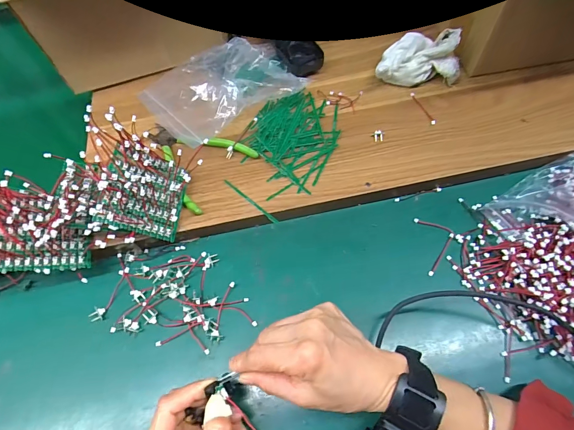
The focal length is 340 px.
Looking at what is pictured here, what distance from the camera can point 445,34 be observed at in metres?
0.426

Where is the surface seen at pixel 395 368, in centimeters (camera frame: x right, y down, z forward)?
(8.6, 12.2, 27.3)

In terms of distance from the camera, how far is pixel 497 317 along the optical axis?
0.348 metres

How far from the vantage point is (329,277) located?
37.7 cm

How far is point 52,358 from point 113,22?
0.416 m

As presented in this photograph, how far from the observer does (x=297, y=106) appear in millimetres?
452

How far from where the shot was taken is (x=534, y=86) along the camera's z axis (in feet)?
1.503

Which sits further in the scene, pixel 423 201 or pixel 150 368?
pixel 423 201

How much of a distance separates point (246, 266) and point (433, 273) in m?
0.204

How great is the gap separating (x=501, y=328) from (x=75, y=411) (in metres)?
0.426

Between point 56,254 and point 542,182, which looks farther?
point 542,182

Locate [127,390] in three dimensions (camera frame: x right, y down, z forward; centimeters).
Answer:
(-15.8, 17.3, 33.8)

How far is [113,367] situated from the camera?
34.7 centimetres

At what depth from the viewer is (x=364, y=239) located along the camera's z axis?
39.6cm

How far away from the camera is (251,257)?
0.389 metres

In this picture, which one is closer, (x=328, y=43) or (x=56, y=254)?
(x=56, y=254)

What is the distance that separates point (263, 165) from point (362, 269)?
6.58 inches

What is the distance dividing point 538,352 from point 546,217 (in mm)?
144

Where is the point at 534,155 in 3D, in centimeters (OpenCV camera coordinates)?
(29.6, -7.1, 41.3)

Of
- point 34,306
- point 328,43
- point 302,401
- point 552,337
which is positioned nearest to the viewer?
point 302,401

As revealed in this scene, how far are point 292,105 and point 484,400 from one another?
37.4cm

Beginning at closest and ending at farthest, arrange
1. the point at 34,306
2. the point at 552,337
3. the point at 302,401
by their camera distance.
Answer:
the point at 302,401 < the point at 552,337 < the point at 34,306

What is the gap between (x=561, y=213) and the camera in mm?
370
